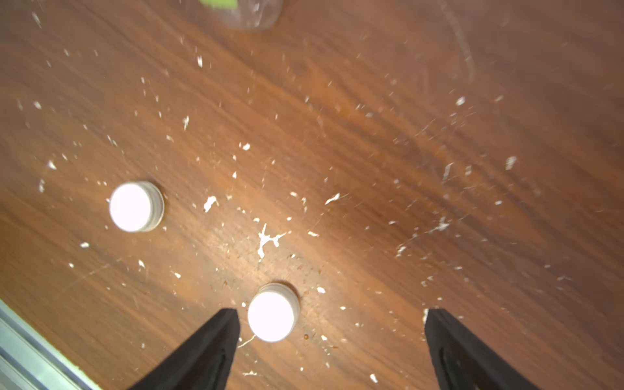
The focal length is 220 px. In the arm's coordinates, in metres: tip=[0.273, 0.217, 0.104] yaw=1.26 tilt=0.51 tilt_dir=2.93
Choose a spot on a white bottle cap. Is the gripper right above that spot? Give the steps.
White bottle cap: at (274, 306)
Where the gripper would land: (329, 266)
Gap right in the image ≈ -0.044 m
Gap up in the image ≈ -0.029 m
Image right, in the arm's axes = (cos(yaw), sin(yaw)) = (cos(1.26), sin(1.26)) = (0.306, 0.952)
Image up, in the arm's axes = (-sin(yaw), cos(yaw)) = (-0.952, 0.306)
Move = gap right · image right + gap up · image up = -0.044 · (0.306, 0.952) + (-0.029) · (-0.952, 0.306) = (0.014, -0.051) m
New position = tip + move = (0.273, 0.217) + (0.014, -0.051) = (0.287, 0.166) m
Distance to move = √(0.014² + (-0.051)²) = 0.053 m
Lined up (within 0.02 m)? 0.053 ≥ 0.02, so no
